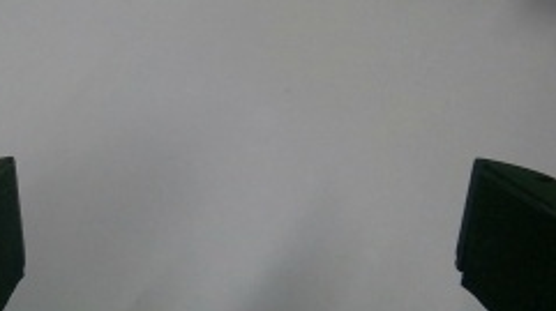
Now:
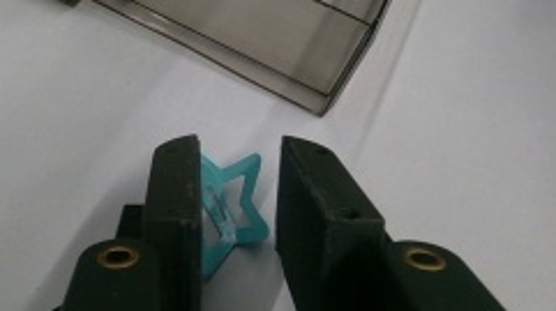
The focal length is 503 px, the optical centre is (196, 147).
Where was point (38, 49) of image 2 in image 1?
out of view
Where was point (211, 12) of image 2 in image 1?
out of view
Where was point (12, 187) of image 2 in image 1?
out of view
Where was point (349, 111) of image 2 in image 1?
out of view
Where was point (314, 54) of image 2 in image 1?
out of view
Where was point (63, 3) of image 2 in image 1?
out of view
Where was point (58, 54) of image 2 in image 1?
out of view
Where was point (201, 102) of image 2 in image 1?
out of view
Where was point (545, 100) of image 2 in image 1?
out of view
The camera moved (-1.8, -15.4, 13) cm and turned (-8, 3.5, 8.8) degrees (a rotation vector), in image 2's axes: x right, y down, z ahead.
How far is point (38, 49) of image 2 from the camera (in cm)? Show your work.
Match in image 1: out of view, so can't triangulate
Depth by eye: about 13.8 cm
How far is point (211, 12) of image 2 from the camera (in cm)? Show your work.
Match in image 1: out of view, so can't triangulate
Depth by eye: about 14.2 cm
